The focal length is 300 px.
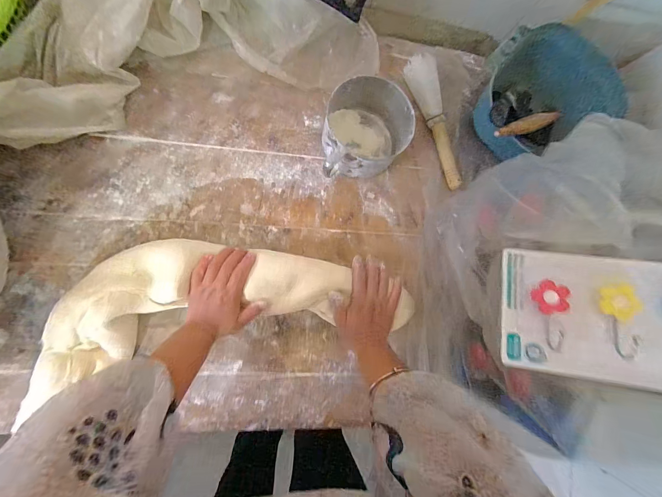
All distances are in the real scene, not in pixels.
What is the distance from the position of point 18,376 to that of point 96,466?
381mm

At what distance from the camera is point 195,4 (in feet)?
1.60

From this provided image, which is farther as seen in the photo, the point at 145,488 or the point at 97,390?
the point at 97,390

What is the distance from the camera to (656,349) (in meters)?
0.35

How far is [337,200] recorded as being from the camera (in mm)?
559

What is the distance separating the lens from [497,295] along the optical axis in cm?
37.8

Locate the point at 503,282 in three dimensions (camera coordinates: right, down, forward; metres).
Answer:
(0.216, 0.043, 0.376)

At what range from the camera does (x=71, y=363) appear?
0.44 meters

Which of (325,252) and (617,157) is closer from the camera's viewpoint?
(617,157)

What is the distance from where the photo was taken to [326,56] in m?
0.57

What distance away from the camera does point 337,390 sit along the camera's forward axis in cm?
54.4

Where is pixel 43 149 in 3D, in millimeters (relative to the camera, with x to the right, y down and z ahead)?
(-464, -159, 486)

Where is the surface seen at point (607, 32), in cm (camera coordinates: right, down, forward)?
(52.1, -40.7, 56.6)

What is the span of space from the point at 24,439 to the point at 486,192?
57.7cm

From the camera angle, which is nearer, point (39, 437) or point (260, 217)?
point (39, 437)

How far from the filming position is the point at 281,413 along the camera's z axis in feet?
1.71

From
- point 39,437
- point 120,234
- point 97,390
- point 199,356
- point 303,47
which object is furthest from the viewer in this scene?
point 303,47

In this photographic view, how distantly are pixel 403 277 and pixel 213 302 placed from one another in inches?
13.35

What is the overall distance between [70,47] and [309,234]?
454 millimetres

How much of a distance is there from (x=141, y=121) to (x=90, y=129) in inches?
2.97

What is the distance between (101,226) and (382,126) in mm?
527

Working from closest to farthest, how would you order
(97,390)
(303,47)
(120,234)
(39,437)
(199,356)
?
(39,437) → (97,390) → (199,356) → (120,234) → (303,47)

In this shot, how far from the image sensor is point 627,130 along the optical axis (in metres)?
0.32
